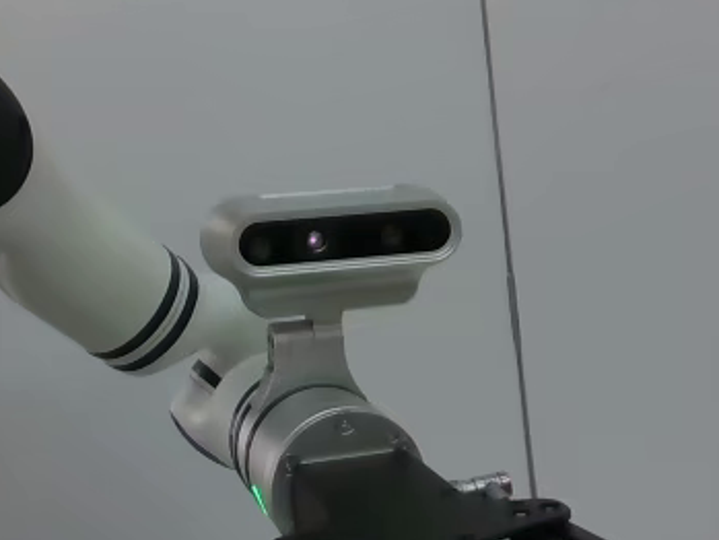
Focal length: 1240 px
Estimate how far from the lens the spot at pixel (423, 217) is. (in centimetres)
45.5 cm

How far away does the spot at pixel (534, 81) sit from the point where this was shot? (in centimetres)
81.2 cm

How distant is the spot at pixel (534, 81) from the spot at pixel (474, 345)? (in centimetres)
17.6 cm

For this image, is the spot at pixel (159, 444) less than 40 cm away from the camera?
no

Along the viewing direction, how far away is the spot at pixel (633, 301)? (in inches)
32.2 in

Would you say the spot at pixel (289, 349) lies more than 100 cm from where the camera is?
no

